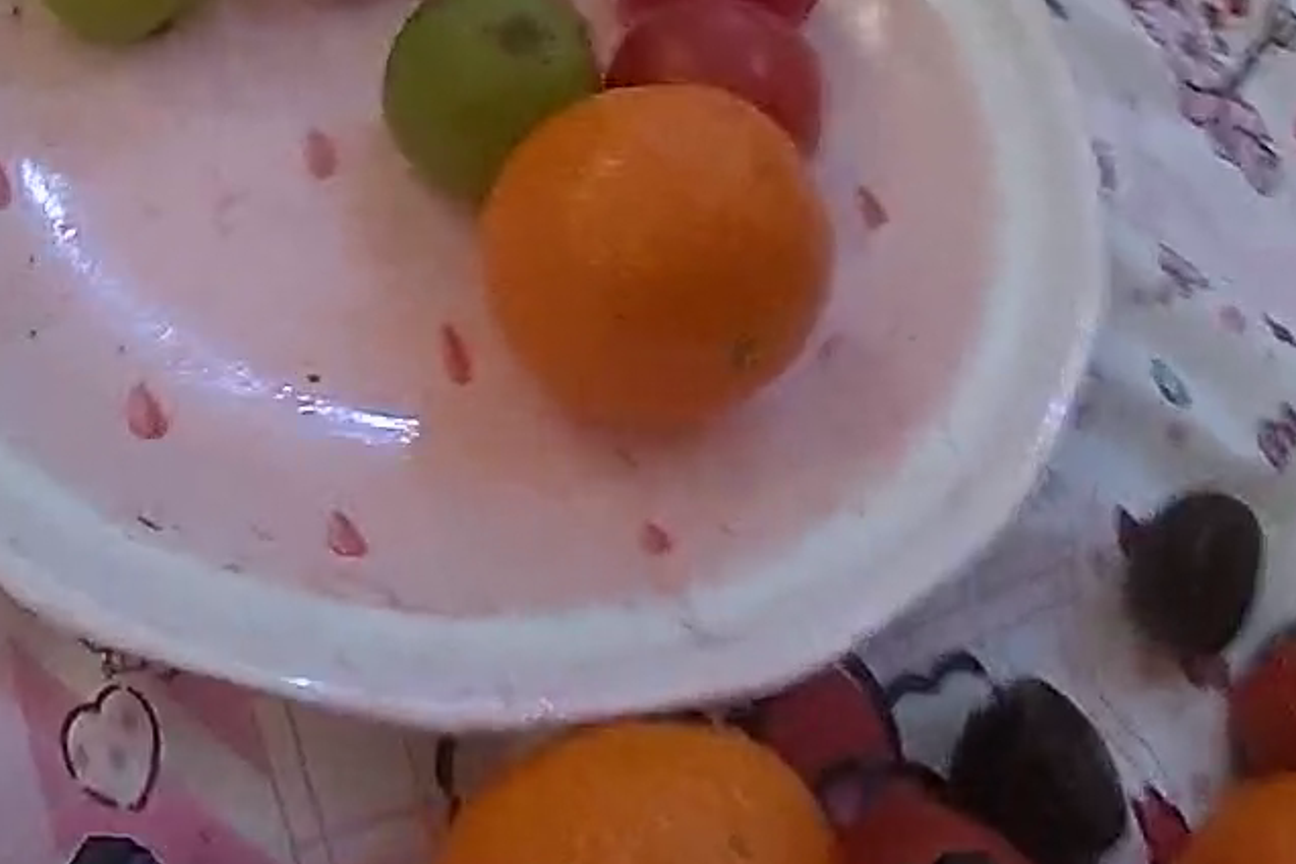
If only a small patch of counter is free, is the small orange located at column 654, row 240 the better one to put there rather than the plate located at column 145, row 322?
Yes.
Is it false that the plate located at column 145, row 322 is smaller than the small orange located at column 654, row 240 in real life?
Yes.
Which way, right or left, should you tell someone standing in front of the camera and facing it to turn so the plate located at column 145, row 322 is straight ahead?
Right.
